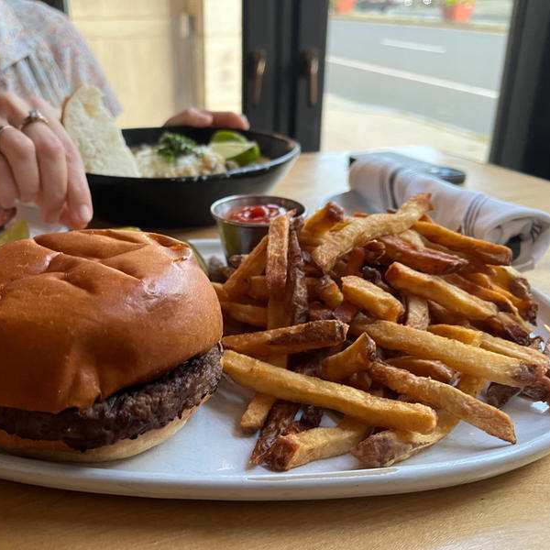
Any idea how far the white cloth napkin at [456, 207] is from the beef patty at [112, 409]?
Looks like 0.321 m.
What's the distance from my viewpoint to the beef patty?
I'd say 0.345 m.
